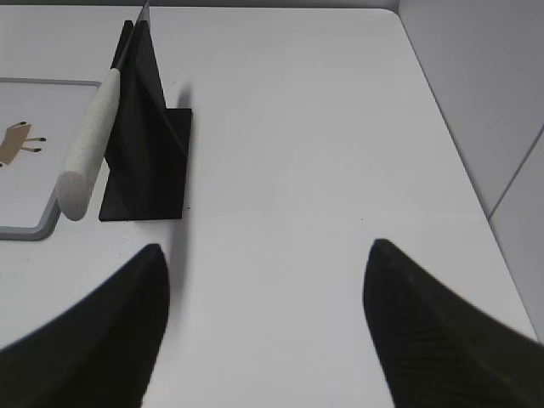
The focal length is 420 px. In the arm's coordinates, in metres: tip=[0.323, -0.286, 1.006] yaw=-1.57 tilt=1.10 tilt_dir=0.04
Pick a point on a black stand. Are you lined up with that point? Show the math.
Black stand: pixel (145, 162)
Spot straight below the gripper: below the picture
Error right in the picture: about -0.123 m
Error up in the picture: about 0.206 m
Picture right, in the arm's axes = (cos(yaw), sin(yaw)) = (cos(-1.57), sin(-1.57)) = (0.001, -1.000)
Picture up, in the arm's axes = (-sin(yaw), cos(yaw)) = (1.000, 0.001)
Move = error right * picture right + error up * picture up = -0.123 * (0.001, -1.000) + 0.206 * (1.000, 0.001) = (0.206, 0.123) m
Goal = tip + move = (0.323, -0.286) + (0.206, 0.123) = (0.529, -0.163) m
Distance to move = sqrt(0.206^2 + 0.123^2) = 0.240 m
Lined up (within 0.02 m)? 0.240 >= 0.02, so no
